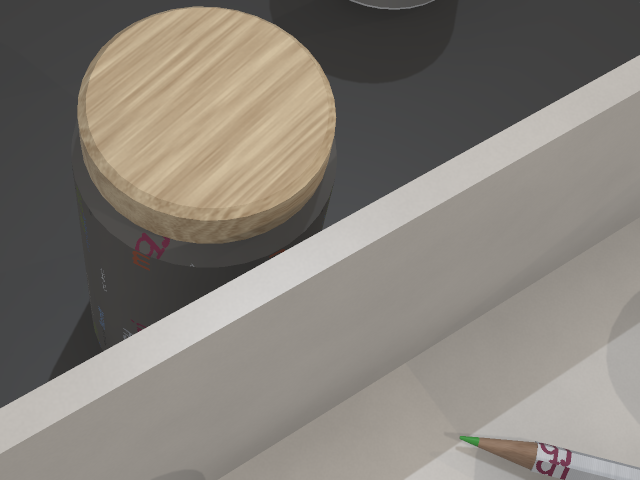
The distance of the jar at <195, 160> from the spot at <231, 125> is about 13 mm.
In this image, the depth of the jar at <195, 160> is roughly 260 mm.
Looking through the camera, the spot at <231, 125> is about 265 mm away.
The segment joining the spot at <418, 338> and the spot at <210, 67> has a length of 119 mm.
